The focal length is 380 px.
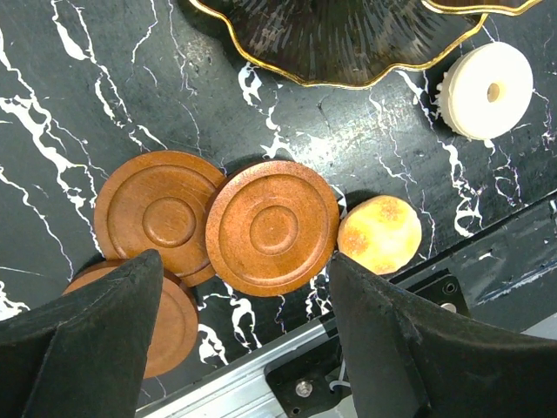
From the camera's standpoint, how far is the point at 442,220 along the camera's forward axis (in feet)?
1.126

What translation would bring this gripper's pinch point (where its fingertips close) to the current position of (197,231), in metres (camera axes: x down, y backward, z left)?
(-0.002, -0.140, 0.049)

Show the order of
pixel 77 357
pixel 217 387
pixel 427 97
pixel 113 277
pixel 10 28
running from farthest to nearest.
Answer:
1. pixel 217 387
2. pixel 427 97
3. pixel 10 28
4. pixel 113 277
5. pixel 77 357

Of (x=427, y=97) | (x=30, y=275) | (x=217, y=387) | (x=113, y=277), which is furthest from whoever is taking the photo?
(x=217, y=387)

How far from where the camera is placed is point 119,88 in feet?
0.849

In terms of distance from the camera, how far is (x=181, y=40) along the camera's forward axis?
260 mm

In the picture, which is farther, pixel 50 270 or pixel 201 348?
pixel 201 348

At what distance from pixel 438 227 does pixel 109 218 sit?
277 millimetres

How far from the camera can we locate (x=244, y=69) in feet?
0.901

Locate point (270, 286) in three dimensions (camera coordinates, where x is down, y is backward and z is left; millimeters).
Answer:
(62, -302, 7)

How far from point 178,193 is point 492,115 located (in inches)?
9.64

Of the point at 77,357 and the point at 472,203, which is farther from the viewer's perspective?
the point at 472,203

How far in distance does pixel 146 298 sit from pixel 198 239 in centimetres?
16.7

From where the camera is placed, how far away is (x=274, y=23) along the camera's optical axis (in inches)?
9.18

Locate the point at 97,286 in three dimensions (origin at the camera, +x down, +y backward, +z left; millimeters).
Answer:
(21, -100, 50)

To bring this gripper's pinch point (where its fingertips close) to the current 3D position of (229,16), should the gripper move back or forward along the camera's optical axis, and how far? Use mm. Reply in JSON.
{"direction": "forward", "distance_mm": 79}

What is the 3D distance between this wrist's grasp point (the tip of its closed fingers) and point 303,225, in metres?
0.156

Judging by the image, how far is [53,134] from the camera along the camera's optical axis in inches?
10.08

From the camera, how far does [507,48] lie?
0.942ft

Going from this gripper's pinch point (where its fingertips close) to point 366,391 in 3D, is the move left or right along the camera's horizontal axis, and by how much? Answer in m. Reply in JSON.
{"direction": "right", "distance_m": 0.038}

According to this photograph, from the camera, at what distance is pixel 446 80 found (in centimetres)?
29.3

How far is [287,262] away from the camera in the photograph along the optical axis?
0.304 metres

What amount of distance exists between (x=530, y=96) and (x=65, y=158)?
14.84 inches

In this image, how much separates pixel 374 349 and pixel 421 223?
26.2 centimetres

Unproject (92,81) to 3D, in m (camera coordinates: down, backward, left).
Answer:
(-0.089, -0.254, 0.130)

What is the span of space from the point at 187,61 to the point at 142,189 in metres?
0.098

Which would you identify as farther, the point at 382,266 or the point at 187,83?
the point at 382,266
